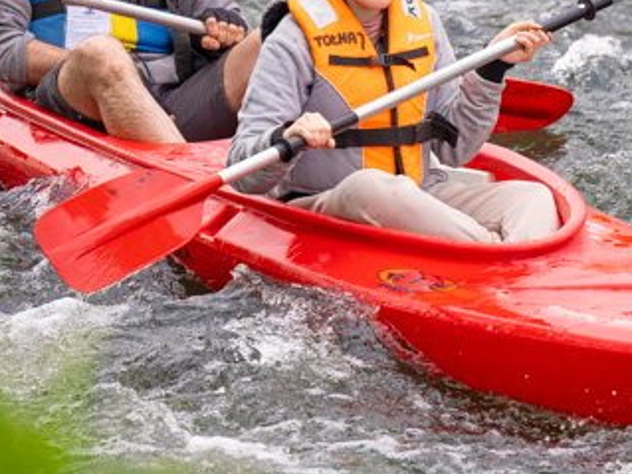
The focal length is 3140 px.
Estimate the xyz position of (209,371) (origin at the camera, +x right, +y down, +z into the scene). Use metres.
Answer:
(-0.24, 0.31, 7.14)

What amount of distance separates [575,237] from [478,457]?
3.67 ft

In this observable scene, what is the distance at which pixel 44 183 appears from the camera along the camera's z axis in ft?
28.8

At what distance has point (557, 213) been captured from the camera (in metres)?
7.72

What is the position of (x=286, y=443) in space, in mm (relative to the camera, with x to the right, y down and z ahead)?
(-62, 427, 6512)

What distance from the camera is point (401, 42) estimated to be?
25.6 feet

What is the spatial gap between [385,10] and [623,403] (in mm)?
1676

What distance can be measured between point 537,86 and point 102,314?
8.96 feet

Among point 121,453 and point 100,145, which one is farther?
point 100,145

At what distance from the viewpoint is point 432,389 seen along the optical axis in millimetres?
6932

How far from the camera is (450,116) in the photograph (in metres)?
8.00

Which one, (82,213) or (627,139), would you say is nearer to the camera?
(82,213)

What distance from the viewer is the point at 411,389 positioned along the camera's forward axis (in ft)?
22.7

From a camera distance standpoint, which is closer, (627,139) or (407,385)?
(407,385)

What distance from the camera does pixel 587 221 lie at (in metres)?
7.67

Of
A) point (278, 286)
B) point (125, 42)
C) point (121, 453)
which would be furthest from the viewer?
point (125, 42)

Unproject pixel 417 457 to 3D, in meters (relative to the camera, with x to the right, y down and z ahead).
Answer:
(0.21, 0.45, 6.42)

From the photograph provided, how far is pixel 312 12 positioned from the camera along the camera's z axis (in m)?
7.62

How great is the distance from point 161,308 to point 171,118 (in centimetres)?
132

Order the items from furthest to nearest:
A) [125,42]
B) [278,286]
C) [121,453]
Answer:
[125,42], [278,286], [121,453]

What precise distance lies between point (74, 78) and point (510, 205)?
5.54 feet

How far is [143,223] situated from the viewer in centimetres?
744

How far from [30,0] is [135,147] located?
37.8 inches
